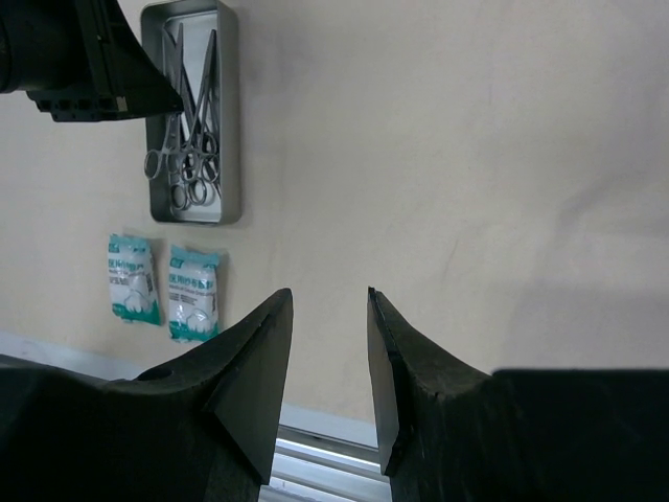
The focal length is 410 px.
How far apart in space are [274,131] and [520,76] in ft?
0.679

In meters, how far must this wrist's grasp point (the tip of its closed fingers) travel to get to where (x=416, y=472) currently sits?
0.086

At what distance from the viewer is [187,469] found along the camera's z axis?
0.200 feet

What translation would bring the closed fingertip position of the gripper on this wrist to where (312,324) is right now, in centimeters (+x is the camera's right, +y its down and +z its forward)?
(-2.4, 5.3, 23.9)

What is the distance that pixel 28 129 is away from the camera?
0.484 m

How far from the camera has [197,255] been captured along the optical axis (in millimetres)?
406

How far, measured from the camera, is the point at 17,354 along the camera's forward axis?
1.825ft

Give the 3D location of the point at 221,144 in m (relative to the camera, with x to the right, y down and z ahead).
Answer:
(-0.110, -0.094, 0.370)

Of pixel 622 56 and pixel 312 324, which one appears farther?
pixel 312 324

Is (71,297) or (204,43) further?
(71,297)

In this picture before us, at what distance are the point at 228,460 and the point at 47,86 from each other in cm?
28.5

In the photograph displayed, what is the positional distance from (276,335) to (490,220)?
0.244m

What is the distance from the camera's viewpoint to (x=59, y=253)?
497mm

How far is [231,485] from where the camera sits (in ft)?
0.255

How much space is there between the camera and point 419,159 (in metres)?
0.332

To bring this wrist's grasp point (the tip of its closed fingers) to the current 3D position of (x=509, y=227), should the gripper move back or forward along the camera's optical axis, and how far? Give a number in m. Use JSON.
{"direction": "forward", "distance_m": 0.166}

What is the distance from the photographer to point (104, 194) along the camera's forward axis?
1.499ft

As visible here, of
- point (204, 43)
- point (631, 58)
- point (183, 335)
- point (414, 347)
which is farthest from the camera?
point (183, 335)

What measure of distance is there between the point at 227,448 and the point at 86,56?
28.1 centimetres

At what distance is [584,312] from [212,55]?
38.8cm

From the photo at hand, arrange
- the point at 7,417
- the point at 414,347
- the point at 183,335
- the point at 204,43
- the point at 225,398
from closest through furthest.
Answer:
the point at 7,417 → the point at 225,398 → the point at 414,347 → the point at 204,43 → the point at 183,335

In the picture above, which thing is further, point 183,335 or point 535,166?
point 183,335

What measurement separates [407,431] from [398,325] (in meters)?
0.047

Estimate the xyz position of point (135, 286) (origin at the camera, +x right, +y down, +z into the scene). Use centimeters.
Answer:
(-21.9, 3.9, 43.1)

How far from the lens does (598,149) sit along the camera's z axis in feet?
0.943

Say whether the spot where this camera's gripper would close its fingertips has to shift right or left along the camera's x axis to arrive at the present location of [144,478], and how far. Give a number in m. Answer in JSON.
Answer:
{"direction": "left", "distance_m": 0.020}

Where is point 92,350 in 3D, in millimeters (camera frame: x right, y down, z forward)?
(-309, 126, 501)
